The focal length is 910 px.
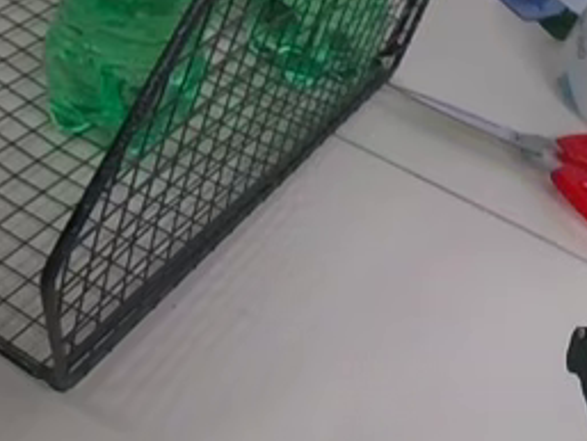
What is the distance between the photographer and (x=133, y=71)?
33.0cm

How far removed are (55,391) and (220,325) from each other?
0.066 m

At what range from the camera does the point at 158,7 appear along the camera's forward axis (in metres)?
0.314

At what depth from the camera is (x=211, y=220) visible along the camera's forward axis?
1.126ft

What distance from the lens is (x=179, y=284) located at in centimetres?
31.5

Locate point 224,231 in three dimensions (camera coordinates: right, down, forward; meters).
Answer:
(-0.026, 0.005, 0.341)

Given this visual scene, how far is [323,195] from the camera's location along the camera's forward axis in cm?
37.8

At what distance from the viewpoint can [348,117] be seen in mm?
425

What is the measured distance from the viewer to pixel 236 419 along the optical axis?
0.282 m

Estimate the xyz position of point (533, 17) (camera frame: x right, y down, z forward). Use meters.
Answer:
(0.141, -0.120, 0.573)

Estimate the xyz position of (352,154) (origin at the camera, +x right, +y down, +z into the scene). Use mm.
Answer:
(25, -28, 406)

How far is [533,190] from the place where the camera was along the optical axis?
17.00 inches

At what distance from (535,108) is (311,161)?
0.526 feet

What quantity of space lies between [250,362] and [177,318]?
2.9cm

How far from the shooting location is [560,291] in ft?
1.261
